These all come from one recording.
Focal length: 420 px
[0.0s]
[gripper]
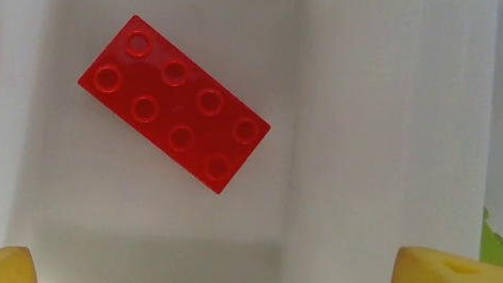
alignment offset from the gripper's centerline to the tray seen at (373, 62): 46 millimetres to the right, 31 millimetres up.
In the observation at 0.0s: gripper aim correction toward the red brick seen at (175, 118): 13 millimetres to the left, 6 millimetres up.
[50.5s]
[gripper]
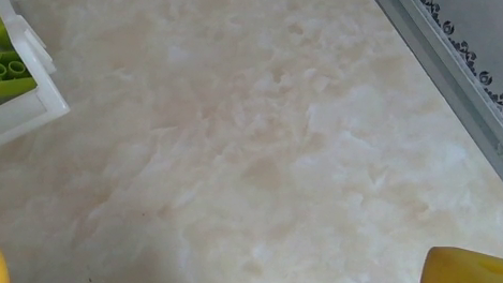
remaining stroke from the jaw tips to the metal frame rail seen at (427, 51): 331 millimetres.
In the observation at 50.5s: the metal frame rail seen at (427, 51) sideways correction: 215 millimetres to the right.
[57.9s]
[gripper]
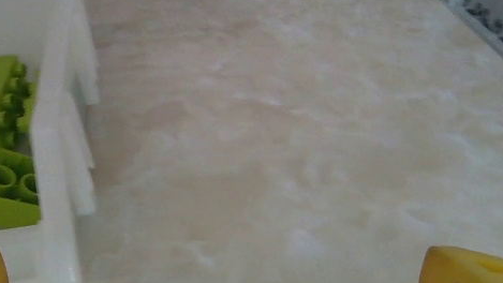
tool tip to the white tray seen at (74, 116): 115 millimetres.
